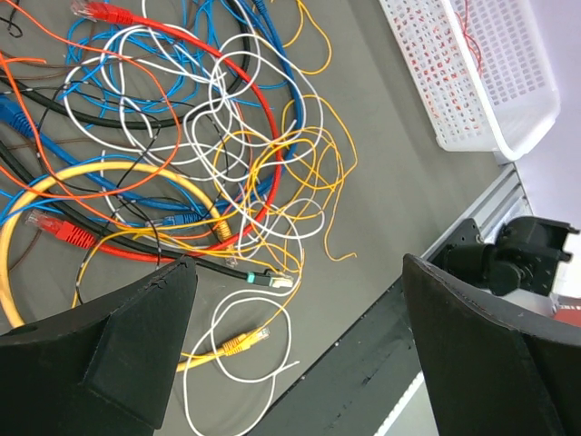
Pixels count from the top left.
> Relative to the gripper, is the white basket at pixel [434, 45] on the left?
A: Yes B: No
B: No
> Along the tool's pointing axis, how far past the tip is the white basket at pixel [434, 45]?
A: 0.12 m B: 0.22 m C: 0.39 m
C: 0.39 m
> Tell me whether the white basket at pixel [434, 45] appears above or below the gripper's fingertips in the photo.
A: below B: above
B: above
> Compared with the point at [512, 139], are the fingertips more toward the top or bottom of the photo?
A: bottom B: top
A: bottom
